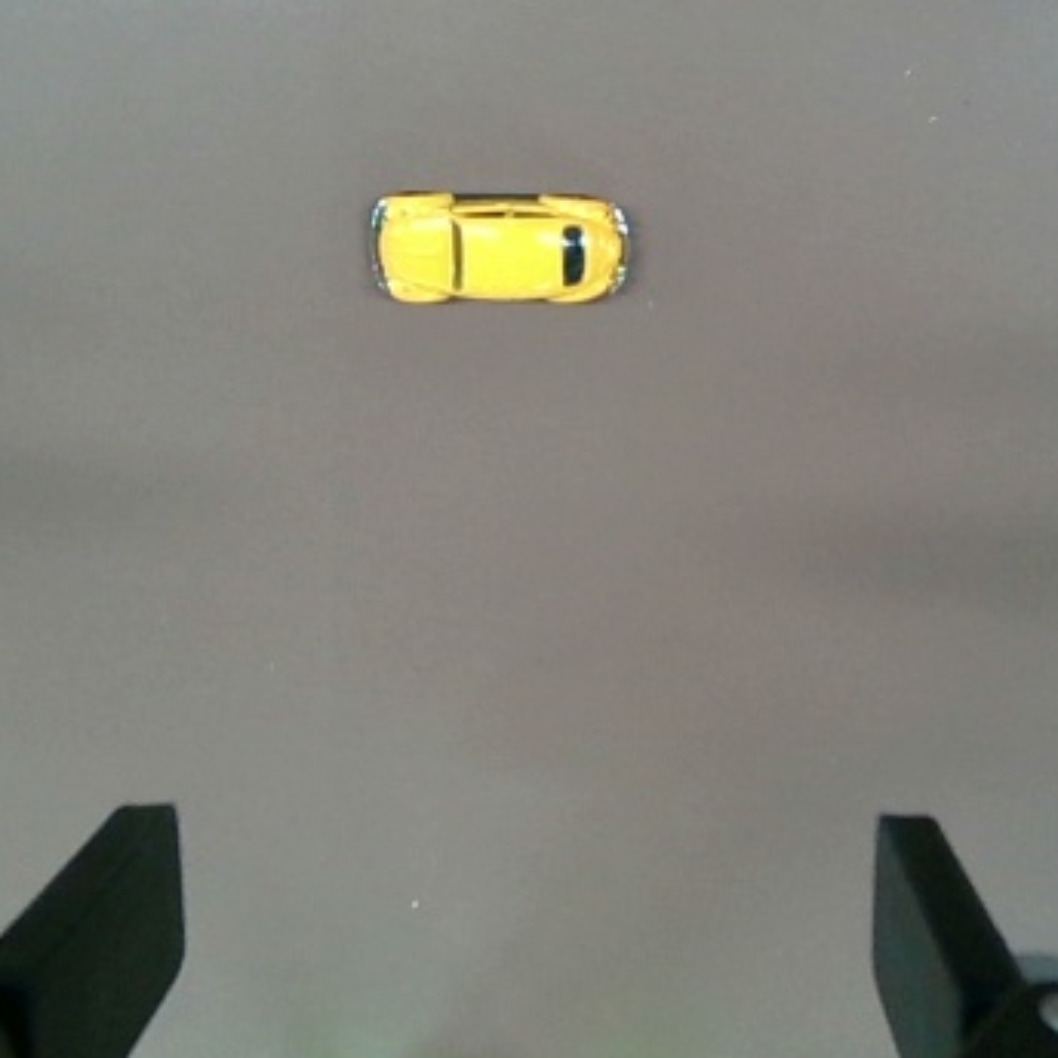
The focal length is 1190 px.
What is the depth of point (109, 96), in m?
0.52
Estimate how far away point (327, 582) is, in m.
0.58
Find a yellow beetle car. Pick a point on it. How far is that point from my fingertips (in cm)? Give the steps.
Where the fingertips would meet: pixel (538, 841), depth: about 16.4 cm
Yellow beetle car: pixel (441, 247), depth: about 50.9 cm
Ahead = object depth - fingertip depth = 50.9 - 16.4 = 34.5 cm
Right of the fingertips: about -6.4 cm
Down from the fingertips: about -12.8 cm
Total distance = sqrt(ahead^2 + right^2 + down^2) = sqrt(34.5^2 + (-6.4)^2 + (-12.8)^2) = 37.4 cm
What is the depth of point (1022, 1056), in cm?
10.0
